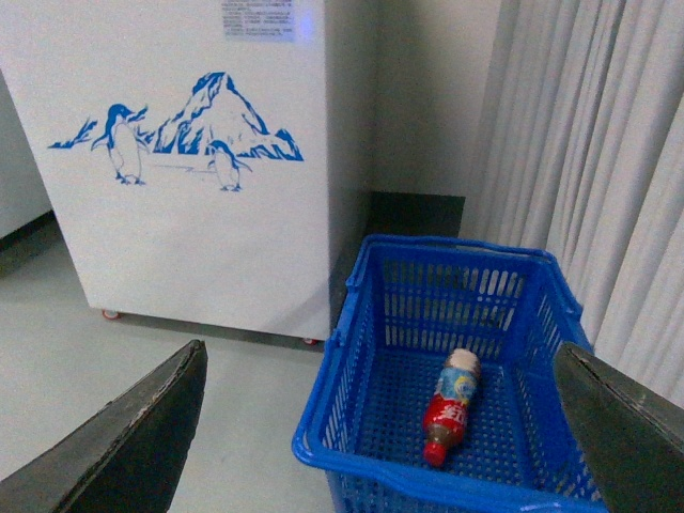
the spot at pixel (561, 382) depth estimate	9.7 centimetres.
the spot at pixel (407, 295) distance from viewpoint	74.7 centimetres.
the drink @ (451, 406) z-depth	64.0 centimetres.
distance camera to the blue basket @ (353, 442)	62.7 centimetres.
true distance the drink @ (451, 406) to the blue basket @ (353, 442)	15.7 centimetres.
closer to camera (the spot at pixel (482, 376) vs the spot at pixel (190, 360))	The spot at pixel (190, 360).
